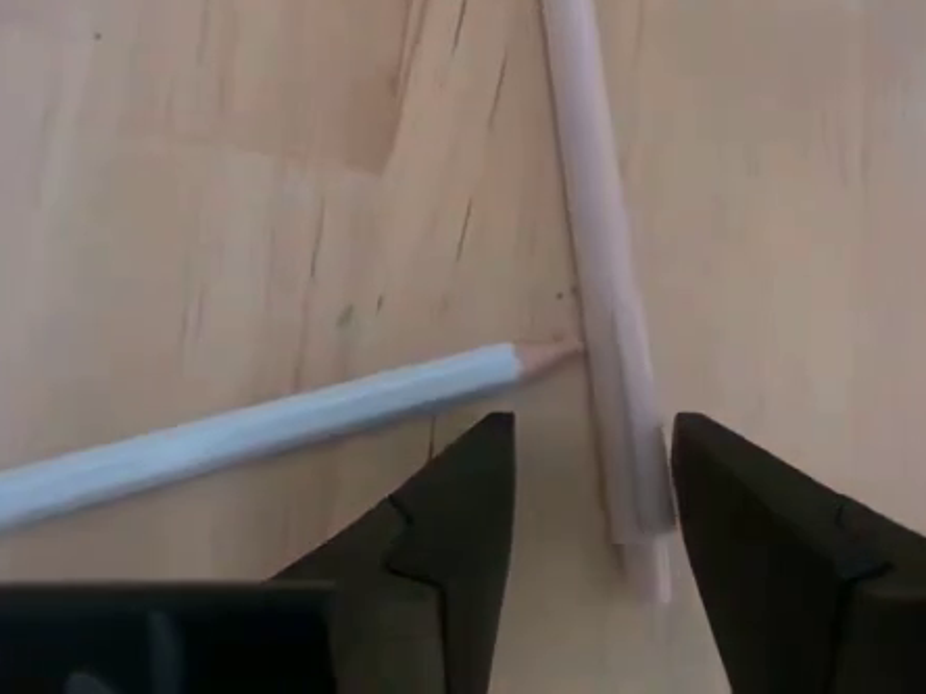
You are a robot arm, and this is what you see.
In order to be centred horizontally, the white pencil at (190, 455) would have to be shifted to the right.
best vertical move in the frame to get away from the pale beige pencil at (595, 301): down
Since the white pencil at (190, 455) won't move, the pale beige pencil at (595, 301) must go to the left in the image to meet it.
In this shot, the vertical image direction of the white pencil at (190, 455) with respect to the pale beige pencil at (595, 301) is down.
